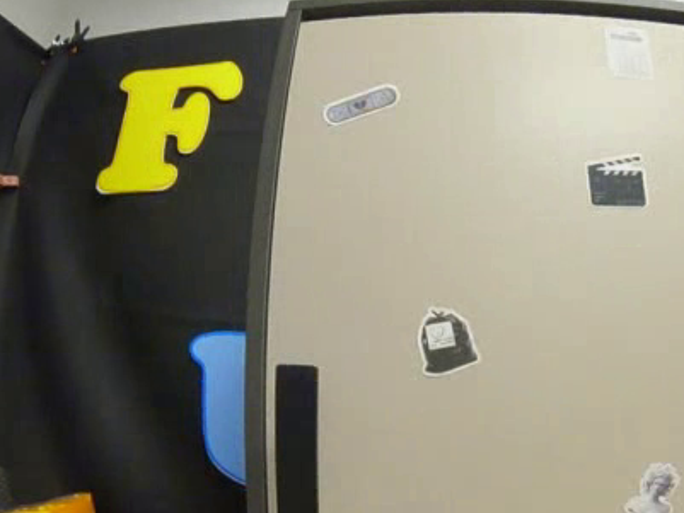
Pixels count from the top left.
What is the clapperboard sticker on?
The beige door panel.
Which object, pixel [321, 57] or the tall beige cabinet door @ [510, 355], has more distance to the camera?
Pixel [321, 57].
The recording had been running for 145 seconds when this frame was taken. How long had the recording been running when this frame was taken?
It had been running for 145 seconds.
Tell me the distance from the camera to pixel [613, 225].
Estimated at 13.9 inches.
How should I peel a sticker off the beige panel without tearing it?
Slowly, starting from one edge.
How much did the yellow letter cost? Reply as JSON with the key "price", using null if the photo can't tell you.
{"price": null}
Let me know the depth of pixel [647, 28].
It's roughly 15.0 inches from the lens.
